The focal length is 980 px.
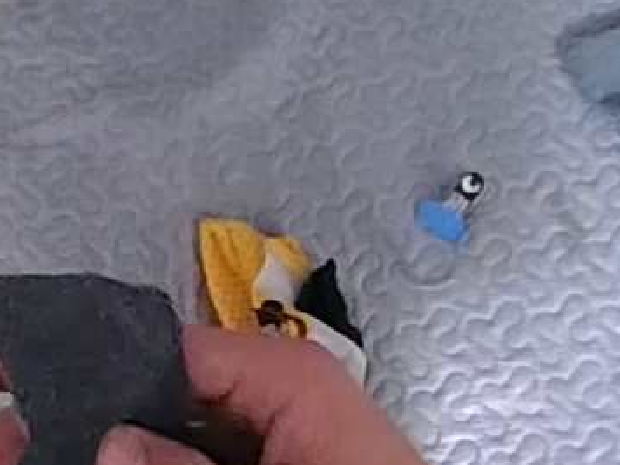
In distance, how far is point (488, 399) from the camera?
0.711m

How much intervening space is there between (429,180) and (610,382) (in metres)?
0.189

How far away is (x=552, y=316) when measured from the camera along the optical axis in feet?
2.410

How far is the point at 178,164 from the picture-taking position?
2.372 ft

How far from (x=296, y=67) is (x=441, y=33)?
0.395 ft

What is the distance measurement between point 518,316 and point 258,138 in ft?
0.746

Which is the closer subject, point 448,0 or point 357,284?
point 357,284

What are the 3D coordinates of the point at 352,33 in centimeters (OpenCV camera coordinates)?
(3.2, -15.5, 77.4)

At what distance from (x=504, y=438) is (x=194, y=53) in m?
0.357

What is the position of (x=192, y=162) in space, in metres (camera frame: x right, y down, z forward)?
(-0.088, -0.052, 0.726)

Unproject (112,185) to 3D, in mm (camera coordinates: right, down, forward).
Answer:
(-148, -35, 723)

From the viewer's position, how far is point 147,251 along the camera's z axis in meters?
0.706

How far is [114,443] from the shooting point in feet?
0.829

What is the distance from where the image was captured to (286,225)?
0.730m

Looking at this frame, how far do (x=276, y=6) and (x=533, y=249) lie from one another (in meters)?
0.263

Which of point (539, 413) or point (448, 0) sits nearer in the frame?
point (539, 413)

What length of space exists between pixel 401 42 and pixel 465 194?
0.135 meters

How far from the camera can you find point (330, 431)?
0.273 meters

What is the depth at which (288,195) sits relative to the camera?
737mm

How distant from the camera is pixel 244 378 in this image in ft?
0.912
